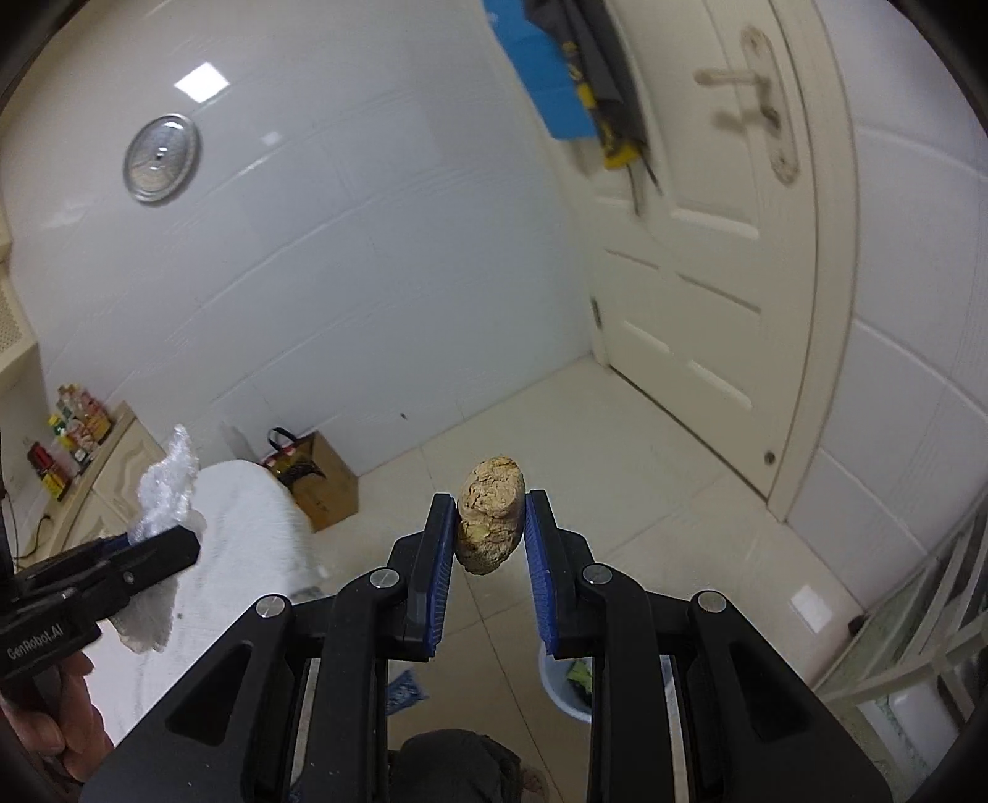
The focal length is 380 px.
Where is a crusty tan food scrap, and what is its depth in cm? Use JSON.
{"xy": [490, 522], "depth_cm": 10.6}
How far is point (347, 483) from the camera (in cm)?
128.0
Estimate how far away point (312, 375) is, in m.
1.143
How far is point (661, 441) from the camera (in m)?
1.051
